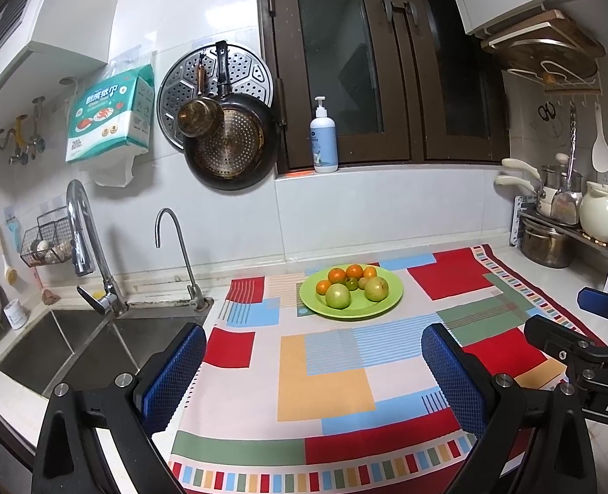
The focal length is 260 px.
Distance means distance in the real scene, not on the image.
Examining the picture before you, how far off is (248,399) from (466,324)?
0.39m

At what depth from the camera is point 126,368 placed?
41.0cm

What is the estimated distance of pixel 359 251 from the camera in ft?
2.19

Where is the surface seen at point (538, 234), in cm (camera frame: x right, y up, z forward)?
(65.7, 3.9, 51.5)

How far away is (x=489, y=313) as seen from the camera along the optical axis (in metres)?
0.41

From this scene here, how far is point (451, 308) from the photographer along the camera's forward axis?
45.3cm

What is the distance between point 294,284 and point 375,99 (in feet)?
1.76

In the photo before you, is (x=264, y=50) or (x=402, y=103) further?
(x=402, y=103)

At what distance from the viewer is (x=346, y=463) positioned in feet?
0.70

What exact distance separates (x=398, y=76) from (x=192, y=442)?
891 mm

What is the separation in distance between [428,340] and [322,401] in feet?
0.88

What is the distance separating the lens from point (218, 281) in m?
0.67

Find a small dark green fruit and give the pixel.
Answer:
(351, 284)

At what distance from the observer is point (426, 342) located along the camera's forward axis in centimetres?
10.2

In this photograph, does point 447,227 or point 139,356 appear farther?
point 447,227

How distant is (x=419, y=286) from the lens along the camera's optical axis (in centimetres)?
55.0

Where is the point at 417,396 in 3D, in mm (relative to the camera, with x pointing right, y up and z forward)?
(150, -200, 286)
